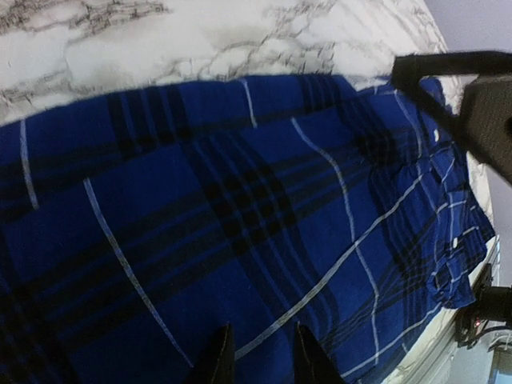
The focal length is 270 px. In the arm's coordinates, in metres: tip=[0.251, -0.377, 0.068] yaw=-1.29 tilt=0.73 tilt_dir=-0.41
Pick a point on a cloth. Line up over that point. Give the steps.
Cloth: pixel (262, 204)
Where the gripper would land: (236, 319)
Offset right in the picture ≈ 0.016 m
Offset up in the picture ≈ 0.054 m
Picture right, in the arm's axes = (cos(yaw), sin(yaw)) = (cos(-1.29), sin(-1.29)) = (0.277, -0.961)
Picture up, in the arm's axes = (-sin(yaw), cos(yaw)) = (0.961, 0.277)
Move = offset right × picture right + offset up × picture up = 0.016 × (0.277, -0.961) + 0.054 × (0.961, 0.277) = (0.056, 0.000) m
New position = tip + move = (0.251, -0.377) + (0.056, 0.000) = (0.307, -0.377) m
Distance to move = √(0.056² + 0.000²) = 0.056 m
Lined up before moving (within 0.02 m)? 0.056 ≥ 0.02, so no
